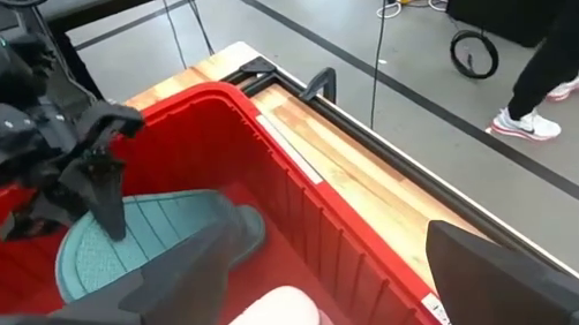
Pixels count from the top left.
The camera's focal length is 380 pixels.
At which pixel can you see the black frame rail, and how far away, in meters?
(395,157), 0.649 meters
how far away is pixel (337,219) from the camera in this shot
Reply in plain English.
Relative to the camera, pixel (337,219) sits at a depth of 0.370 meters.
